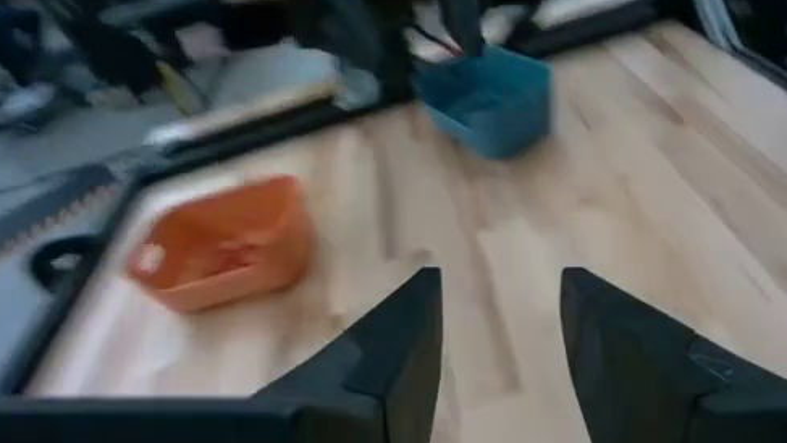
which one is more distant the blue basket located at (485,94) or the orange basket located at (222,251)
The farther one is the blue basket.
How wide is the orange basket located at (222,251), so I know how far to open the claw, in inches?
Somewhere near 6.3 in.
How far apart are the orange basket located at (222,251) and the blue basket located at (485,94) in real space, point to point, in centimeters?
They're about 33.6 cm apart.
